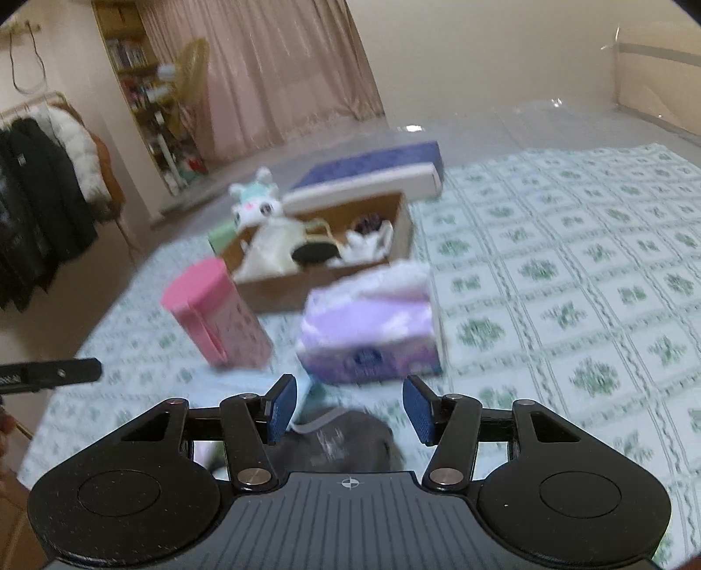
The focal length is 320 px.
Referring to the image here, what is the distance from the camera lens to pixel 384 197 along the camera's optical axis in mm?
540

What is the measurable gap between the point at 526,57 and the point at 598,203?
112.1 centimetres

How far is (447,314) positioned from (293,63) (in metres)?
2.132

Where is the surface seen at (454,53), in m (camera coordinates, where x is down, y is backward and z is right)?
(-1.060, -1.039, 0.448)

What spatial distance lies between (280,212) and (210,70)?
1.976 metres

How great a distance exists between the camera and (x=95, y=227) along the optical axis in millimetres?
1059

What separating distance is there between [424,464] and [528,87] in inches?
61.34

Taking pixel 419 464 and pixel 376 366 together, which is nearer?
pixel 419 464

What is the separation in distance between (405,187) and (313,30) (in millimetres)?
1808

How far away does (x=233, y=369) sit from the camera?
1.215ft

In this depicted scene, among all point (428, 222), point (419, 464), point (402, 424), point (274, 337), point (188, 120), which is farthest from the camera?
point (188, 120)

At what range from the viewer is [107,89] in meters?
1.246

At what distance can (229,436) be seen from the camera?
7.1 cm

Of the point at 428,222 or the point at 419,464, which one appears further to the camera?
the point at 428,222

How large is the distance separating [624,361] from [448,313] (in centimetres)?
21.1

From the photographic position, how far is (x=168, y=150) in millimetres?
1561

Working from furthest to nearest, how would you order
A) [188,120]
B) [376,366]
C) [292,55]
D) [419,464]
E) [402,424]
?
[188,120] > [292,55] > [376,366] > [402,424] > [419,464]

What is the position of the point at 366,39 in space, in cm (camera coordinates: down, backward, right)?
(-111.0, -104.9, 7.2)

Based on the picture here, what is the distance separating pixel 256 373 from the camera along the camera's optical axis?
354 mm

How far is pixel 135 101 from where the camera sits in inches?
62.12

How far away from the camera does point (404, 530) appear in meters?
0.043

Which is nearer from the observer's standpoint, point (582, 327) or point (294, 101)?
point (582, 327)

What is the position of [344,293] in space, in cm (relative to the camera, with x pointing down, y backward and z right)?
(-1.0, -33.8, -0.5)
